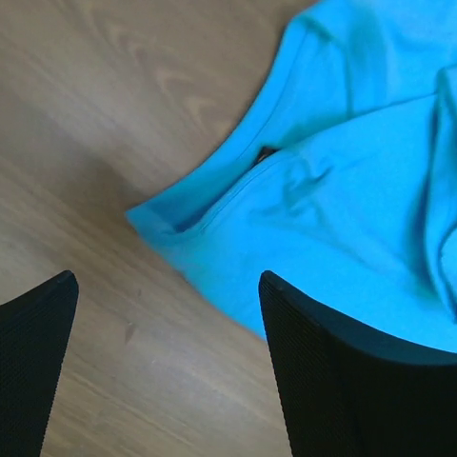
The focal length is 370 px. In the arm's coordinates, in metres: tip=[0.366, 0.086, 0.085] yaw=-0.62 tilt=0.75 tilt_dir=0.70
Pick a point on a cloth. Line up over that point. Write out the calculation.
Cloth: at (364, 213)
Where the gripper would land: (143, 247)
Gap right in the image ~ 0.144 m
Gap up in the image ~ 0.017 m
Image right, in the arm's axes = (cos(yaw), sin(yaw)) = (cos(-0.62), sin(-0.62)) = (0.814, -0.581)
Image up, in the arm's axes = (-sin(yaw), cos(yaw)) = (0.581, 0.814)
Move = gap right * image right + gap up * image up = 0.144 * (0.814, -0.581) + 0.017 * (0.581, 0.814) = (0.127, -0.070) m
New position = tip + move = (0.366, 0.086) + (0.127, -0.070) = (0.493, 0.016) m
Length of the move = sqrt(0.127**2 + (-0.070)**2) = 0.145 m
Lined up to begin with (within 0.02 m)? 0.145 >= 0.02, so no
